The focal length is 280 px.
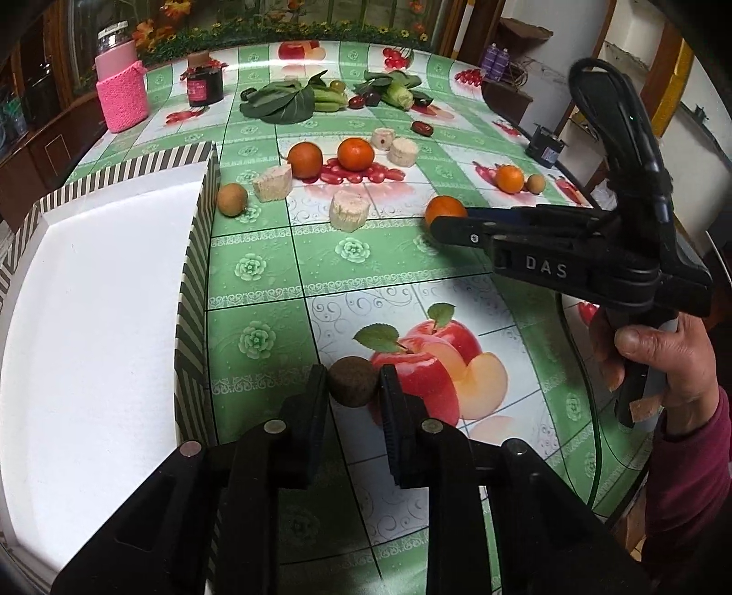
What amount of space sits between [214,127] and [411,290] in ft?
0.973

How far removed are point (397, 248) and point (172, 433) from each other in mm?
180

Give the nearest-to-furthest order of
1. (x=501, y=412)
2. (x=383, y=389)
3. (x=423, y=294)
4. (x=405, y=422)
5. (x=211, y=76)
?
(x=405, y=422) → (x=383, y=389) → (x=501, y=412) → (x=423, y=294) → (x=211, y=76)

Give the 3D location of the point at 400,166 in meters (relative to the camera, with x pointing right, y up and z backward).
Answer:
(0.047, 0.131, -0.252)

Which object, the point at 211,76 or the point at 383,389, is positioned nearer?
the point at 383,389

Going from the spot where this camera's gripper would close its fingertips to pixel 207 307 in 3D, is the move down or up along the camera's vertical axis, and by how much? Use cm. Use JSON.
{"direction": "up", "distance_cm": 3.0}

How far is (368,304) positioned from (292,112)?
265 millimetres

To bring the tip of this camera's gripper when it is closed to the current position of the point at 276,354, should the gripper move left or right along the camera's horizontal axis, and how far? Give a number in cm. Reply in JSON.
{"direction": "left", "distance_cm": 3.9}

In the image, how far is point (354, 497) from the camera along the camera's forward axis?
10.9 cm

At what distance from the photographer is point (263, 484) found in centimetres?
5.5

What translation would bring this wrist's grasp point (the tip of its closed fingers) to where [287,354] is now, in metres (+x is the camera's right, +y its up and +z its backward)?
(-0.033, 0.007, -0.010)

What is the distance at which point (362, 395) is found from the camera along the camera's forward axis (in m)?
0.114

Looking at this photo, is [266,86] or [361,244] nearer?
[361,244]

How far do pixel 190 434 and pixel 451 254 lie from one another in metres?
0.196

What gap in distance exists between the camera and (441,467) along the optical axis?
60 mm

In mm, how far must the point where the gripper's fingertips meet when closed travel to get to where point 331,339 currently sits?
25

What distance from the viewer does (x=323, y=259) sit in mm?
179

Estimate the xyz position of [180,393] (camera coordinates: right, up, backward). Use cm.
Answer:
(-6.6, -3.5, -8.9)

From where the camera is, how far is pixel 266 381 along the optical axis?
13.1 cm

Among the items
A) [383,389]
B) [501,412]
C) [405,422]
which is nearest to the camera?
[405,422]

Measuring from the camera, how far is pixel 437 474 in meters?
0.061

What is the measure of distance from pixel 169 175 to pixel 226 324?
15.7 centimetres

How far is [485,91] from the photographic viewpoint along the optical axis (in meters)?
1.049

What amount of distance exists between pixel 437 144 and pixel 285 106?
0.630 feet

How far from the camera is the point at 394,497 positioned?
0.111 meters

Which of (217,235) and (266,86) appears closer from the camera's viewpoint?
(217,235)

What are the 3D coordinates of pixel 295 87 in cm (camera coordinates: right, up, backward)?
(-7.4, 27.7, -28.5)
